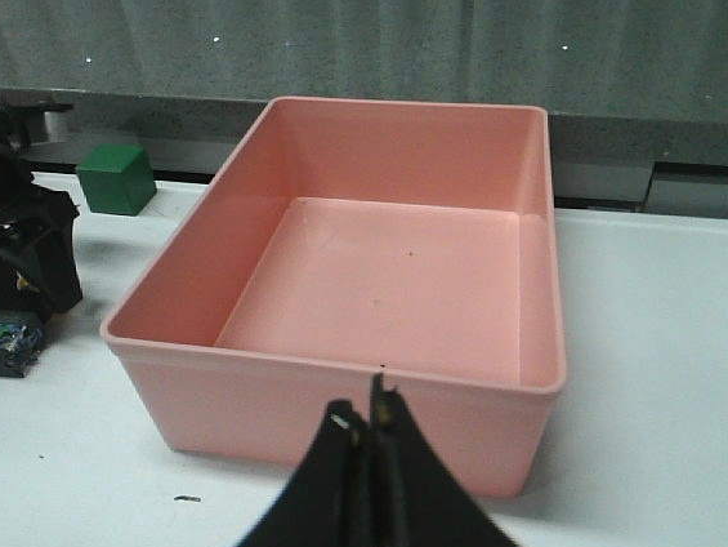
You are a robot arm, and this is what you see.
Q1. So how far away from us is pixel (x=342, y=145) in this picture?
A1. 58.2 centimeters.

Q2. Report the depth value at pixel (x=579, y=530).
A2. 35.0 centimeters.

Q3. Pick the farther one: pixel (x=142, y=249) or pixel (x=132, y=365).
A3. Pixel (x=142, y=249).

Q4. Is the distance from the camera to pixel (x=329, y=485) greater than the distance to pixel (x=494, y=490)? Yes or no?
A4. No.

Q5. What's the distance from my viewpoint to pixel (x=120, y=195)?
A5. 60.0 centimeters.

Q6. What's the as-the-crow-flies distance from pixel (x=132, y=365) to pixel (x=120, y=195)?
A6. 30.6 centimeters.

